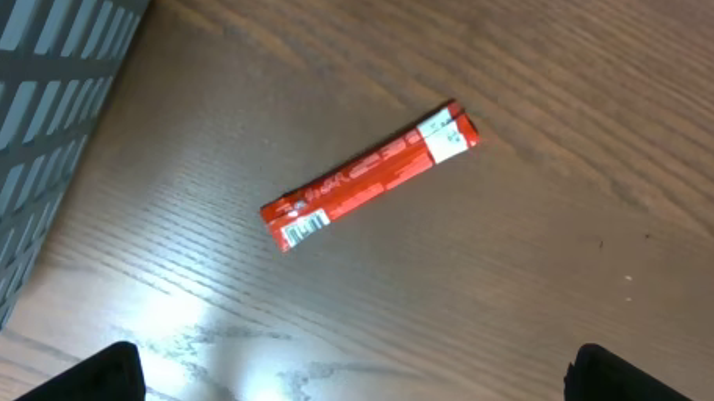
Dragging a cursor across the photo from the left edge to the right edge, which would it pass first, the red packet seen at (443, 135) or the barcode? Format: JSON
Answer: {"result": "the barcode"}
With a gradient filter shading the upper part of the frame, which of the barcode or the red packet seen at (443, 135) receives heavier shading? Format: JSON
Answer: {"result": "the red packet"}
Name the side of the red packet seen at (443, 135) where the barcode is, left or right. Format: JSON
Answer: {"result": "left"}
